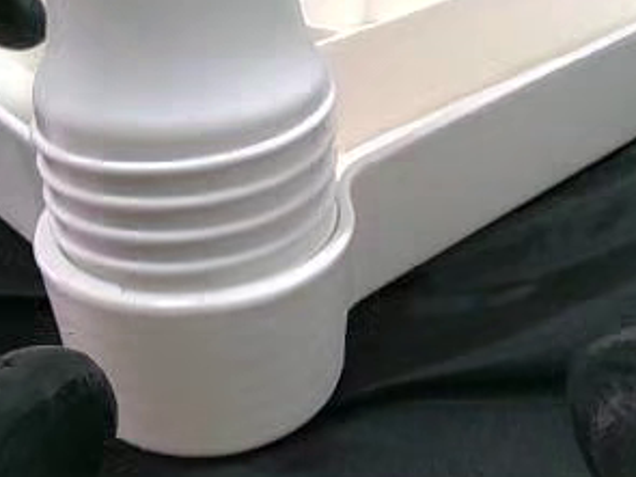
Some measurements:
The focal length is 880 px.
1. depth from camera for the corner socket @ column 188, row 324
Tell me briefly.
The distance between the lens and the corner socket @ column 188, row 324 is 13.9 cm.
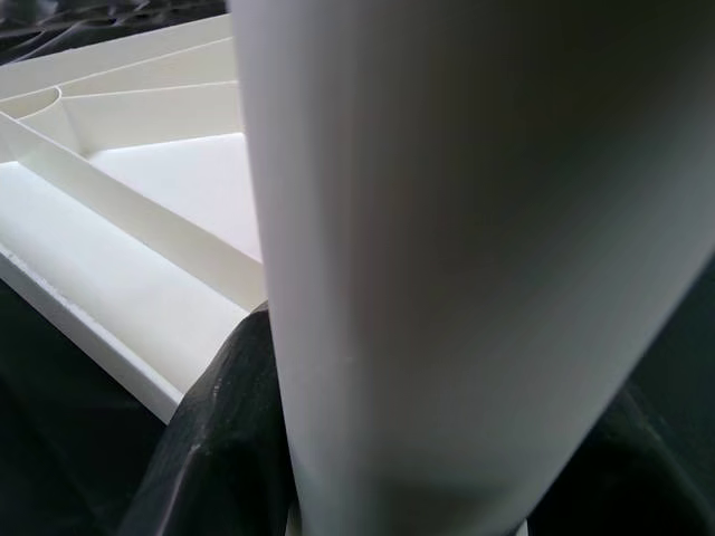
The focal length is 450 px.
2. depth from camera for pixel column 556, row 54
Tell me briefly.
The distance between the lens and pixel column 556, row 54 is 4.2 cm.
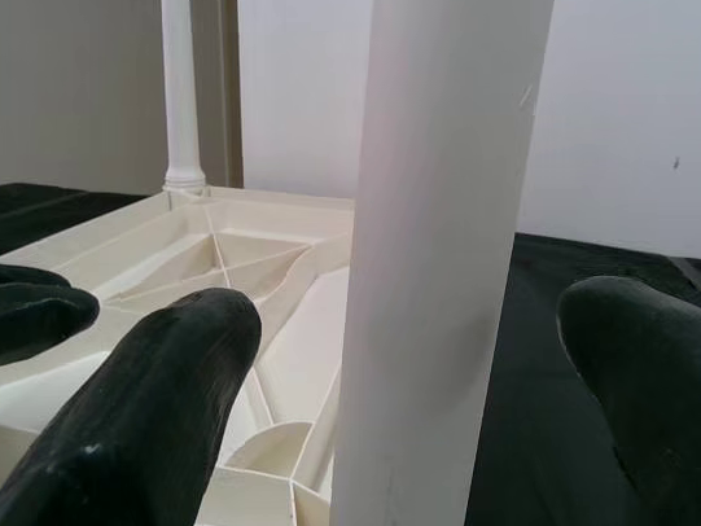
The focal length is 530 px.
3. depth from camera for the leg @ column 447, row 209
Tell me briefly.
The distance between the lens and the leg @ column 447, row 209 is 8.8 cm.
